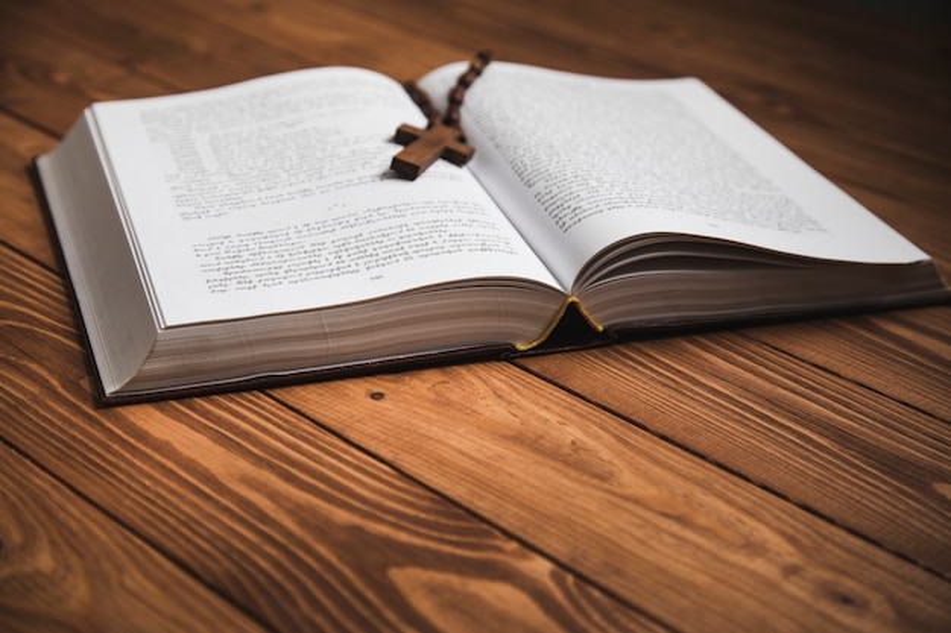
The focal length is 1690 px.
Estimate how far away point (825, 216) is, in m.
0.553
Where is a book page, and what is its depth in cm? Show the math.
Location: (647, 167)
Edge pixels: (424, 85), (921, 254)
Size in the image = sqrt((921 - 424)**2 + (254 - 85)**2) = 525 px
True size ~ 17.3 cm
Distance from the camera = focal length * true size / size in the image = 1690 * 17.3 / 525 = 55.7 cm
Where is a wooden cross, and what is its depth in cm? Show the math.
Location: (438, 128)
Edge pixels: (406, 178), (485, 50)
Size in the image = sqrt((485 - 406)**2 + (178 - 50)**2) = 150 px
True size ~ 4.9 cm
Distance from the camera = focal length * true size / size in the image = 1690 * 4.9 / 150 = 55.2 cm
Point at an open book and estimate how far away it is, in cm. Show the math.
Location: (447, 245)
Edge pixels: (60, 237), (910, 245)
Size in the image = sqrt((910 - 60)**2 + (245 - 237)**2) = 850 px
True size ~ 26.2 cm
Distance from the camera = focal length * true size / size in the image = 1690 * 26.2 / 850 = 52.1 cm
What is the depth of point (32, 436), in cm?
45.8
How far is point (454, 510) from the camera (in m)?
0.451
